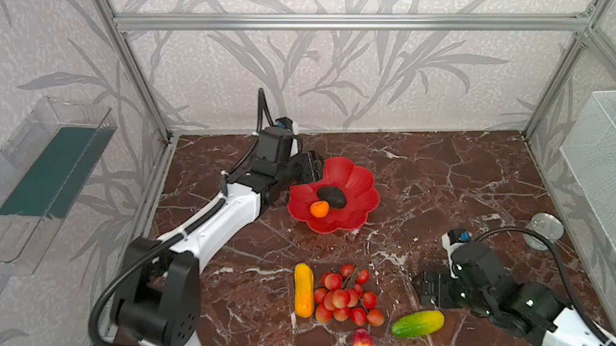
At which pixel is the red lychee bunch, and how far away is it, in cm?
(342, 296), 81.6 cm
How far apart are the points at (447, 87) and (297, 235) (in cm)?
63.0
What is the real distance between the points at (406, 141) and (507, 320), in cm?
73.2
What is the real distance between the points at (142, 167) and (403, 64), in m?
0.835
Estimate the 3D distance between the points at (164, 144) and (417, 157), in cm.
81.6
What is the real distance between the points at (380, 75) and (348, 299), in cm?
63.9
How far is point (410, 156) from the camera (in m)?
1.178
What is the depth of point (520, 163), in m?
1.169
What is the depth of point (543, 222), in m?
0.962
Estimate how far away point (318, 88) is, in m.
1.155
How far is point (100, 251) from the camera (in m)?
0.944
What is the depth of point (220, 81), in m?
1.130
